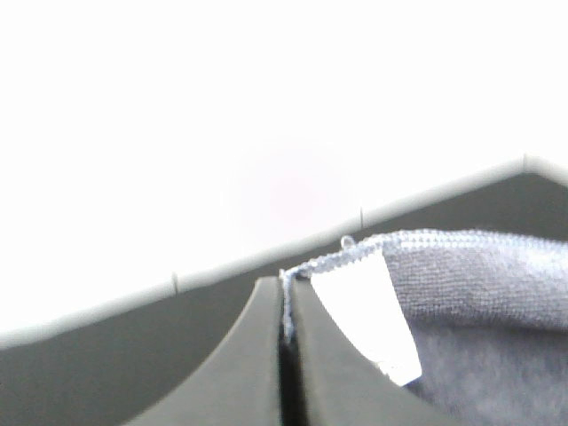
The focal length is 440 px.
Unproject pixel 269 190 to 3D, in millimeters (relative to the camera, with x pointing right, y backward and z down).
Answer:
(-26, -878, -7)

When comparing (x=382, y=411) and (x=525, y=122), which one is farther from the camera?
(x=525, y=122)

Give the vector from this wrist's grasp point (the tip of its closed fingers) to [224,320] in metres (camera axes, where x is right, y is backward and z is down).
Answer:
(-0.100, -0.643, 0.189)

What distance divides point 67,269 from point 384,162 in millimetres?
660

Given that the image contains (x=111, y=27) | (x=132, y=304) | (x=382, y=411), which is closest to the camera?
(x=382, y=411)

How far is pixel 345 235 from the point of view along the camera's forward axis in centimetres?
91.9

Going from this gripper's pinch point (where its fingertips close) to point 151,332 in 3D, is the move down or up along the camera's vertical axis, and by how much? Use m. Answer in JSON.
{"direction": "down", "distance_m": 0.214}

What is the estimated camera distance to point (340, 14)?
781 mm

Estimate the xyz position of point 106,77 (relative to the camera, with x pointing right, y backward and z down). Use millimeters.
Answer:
(-286, -719, -189)

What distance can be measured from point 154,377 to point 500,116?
33.68 inches

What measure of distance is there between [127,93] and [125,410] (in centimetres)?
49.2

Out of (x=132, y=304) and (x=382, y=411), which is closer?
(x=382, y=411)

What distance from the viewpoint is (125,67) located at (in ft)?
2.365

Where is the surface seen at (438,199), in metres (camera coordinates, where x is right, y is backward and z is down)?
(0.345, -0.968, 0.012)

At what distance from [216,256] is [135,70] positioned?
1.267 feet

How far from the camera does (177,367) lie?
0.691m

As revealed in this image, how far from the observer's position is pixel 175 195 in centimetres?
83.0

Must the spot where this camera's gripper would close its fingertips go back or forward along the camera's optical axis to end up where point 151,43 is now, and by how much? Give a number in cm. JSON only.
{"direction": "forward", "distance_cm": 59.6}

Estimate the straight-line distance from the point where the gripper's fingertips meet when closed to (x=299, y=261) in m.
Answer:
0.755

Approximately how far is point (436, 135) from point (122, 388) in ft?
2.479

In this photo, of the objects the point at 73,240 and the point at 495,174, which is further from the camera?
the point at 495,174

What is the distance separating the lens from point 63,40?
2.235ft

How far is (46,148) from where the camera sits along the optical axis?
0.737 metres

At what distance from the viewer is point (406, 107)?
89.2cm

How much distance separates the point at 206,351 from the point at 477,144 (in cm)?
71.2

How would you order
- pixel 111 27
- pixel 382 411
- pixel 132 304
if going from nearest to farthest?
pixel 382 411 → pixel 111 27 → pixel 132 304

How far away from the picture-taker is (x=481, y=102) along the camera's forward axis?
933 millimetres
